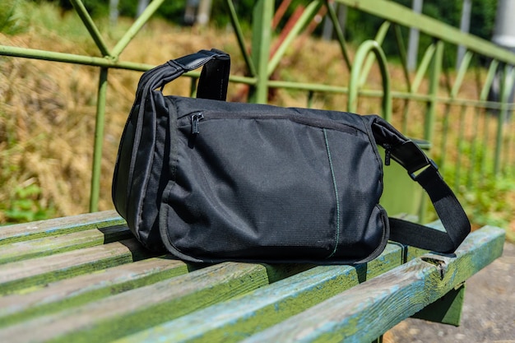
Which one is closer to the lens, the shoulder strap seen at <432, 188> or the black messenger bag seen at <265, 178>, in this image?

The black messenger bag.

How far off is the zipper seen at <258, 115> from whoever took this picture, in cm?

129.8cm.

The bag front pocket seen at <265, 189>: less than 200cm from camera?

Yep.

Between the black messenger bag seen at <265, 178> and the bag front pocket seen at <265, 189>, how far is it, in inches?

0.7in.

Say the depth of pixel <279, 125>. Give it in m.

1.304m.

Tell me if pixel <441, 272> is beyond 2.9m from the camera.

Nope.

